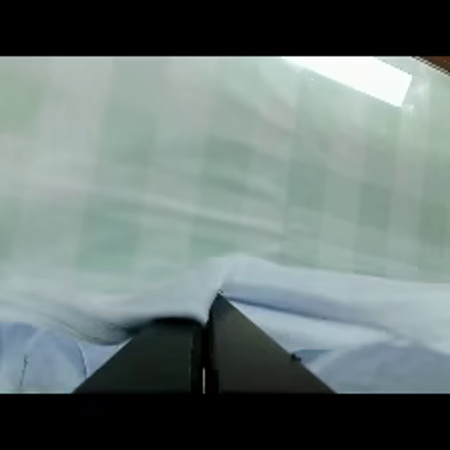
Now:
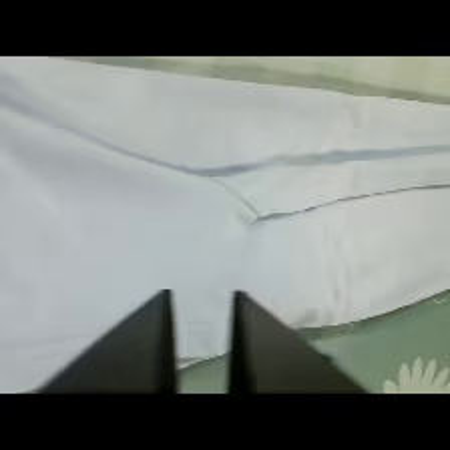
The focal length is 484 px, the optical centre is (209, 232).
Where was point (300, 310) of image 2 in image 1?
out of view
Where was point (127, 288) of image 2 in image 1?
out of view
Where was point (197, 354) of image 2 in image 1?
out of view
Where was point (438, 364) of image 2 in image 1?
out of view
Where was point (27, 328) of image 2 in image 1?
out of view
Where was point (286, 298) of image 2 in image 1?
out of view
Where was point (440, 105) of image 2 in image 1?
out of view
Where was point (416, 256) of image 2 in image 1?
out of view
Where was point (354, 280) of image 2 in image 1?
out of view
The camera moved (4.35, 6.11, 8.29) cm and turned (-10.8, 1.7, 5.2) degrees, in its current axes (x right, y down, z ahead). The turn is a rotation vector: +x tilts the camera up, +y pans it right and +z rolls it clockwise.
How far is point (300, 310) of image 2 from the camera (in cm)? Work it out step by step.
Same point in image 1: out of view, so can't triangulate
Estimated depth: about 35.3 cm
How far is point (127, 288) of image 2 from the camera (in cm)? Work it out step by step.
Same point in image 1: out of view, so can't triangulate
Estimated depth: about 28.8 cm
